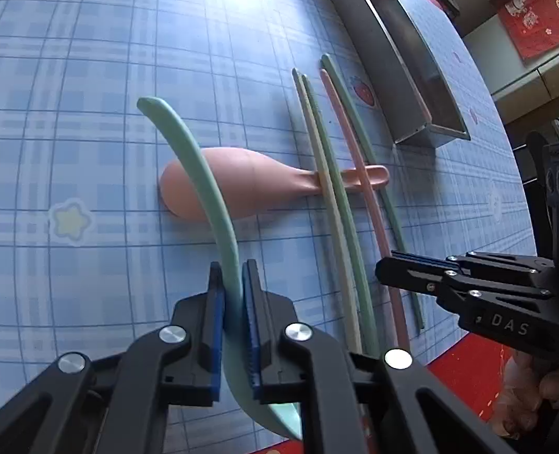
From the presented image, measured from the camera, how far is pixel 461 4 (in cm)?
139.4

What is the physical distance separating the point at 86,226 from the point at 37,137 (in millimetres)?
50

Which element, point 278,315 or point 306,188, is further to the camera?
point 306,188

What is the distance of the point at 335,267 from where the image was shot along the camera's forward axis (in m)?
0.194

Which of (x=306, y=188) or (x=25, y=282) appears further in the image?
(x=306, y=188)

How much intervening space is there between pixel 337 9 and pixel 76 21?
260 mm

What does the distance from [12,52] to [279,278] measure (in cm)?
19.6

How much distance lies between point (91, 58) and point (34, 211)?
0.091 metres

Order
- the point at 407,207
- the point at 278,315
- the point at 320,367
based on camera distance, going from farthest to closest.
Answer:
the point at 407,207 > the point at 278,315 > the point at 320,367

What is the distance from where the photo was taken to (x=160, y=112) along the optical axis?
3.42 inches

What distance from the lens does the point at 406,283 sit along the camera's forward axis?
18.5 cm

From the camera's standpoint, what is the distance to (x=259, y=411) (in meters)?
0.111

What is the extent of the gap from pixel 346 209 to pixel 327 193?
0.017 meters

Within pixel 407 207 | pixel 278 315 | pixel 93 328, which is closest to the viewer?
pixel 278 315

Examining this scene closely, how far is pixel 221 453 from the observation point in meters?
0.132

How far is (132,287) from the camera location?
0.423ft

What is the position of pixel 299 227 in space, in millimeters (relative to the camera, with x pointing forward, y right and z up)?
(185, 11, 0)

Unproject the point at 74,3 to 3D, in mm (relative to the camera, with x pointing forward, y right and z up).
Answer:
(132, -123, 138)

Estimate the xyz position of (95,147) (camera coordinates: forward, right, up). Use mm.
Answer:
(130, -86, 37)

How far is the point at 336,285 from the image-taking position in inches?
7.54

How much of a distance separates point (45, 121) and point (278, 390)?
0.150 m

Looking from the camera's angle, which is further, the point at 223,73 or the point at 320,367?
the point at 223,73

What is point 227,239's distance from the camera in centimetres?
10.2
